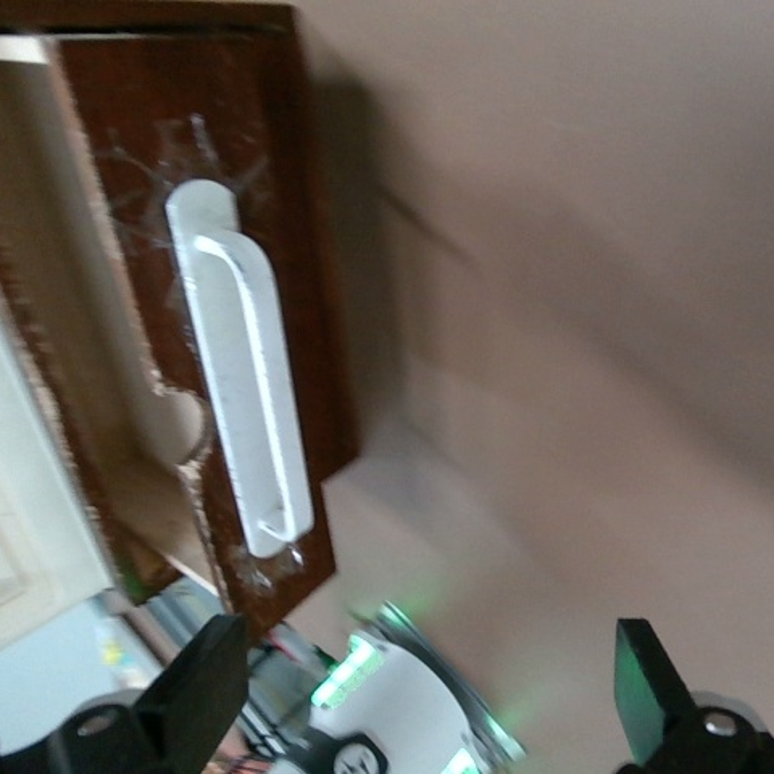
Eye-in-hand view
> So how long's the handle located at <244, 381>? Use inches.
8.0 in.
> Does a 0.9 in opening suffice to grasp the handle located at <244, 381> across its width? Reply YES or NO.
NO.
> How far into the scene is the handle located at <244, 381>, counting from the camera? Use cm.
31.5 cm.
